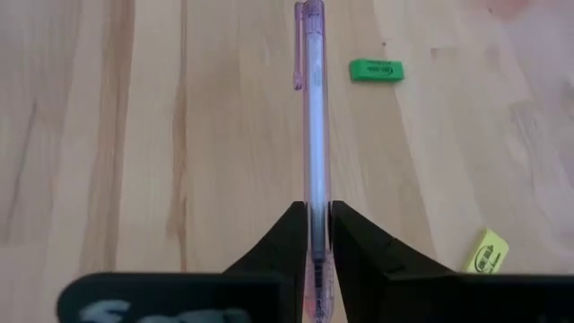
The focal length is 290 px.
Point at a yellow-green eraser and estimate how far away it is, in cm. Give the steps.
Position in the image: (484, 251)
Edge pixels: (474, 248), (501, 263)
Apparent size = sqrt((501 - 474)**2 + (263 - 248)**2) = 31 px
Actual size ~ 2.3 cm
Depth = focal length * actual size / apparent size = 290 * 2.3 / 31 = 21.5 cm
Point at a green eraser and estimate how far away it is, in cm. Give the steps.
Position in the image: (377, 69)
Edge pixels: (349, 69), (403, 71)
Apparent size = sqrt((403 - 349)**2 + (71 - 69)**2) = 54 px
Actual size ~ 5.1 cm
Depth = focal length * actual size / apparent size = 290 * 5.1 / 54 = 27.4 cm
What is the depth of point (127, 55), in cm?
25.2
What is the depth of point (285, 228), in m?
0.081
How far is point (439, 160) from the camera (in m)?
0.248
